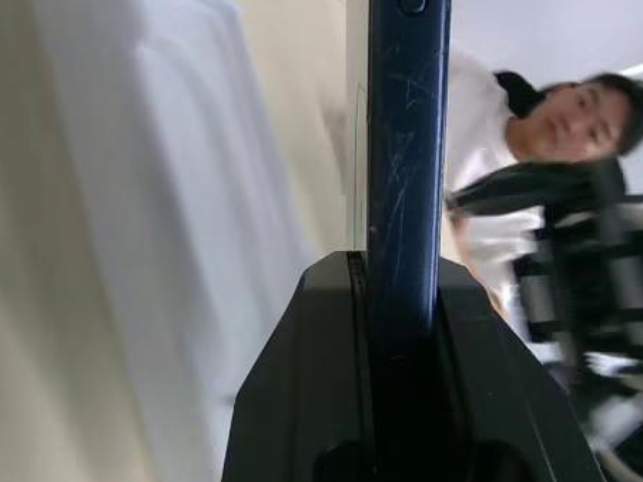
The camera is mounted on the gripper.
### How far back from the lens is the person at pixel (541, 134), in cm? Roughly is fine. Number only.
101

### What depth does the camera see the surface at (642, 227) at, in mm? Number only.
223

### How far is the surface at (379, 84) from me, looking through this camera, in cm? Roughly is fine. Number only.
7

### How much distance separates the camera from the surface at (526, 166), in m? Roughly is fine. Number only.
0.23

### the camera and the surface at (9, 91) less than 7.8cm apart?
No

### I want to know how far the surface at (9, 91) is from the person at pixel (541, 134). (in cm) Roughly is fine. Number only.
101

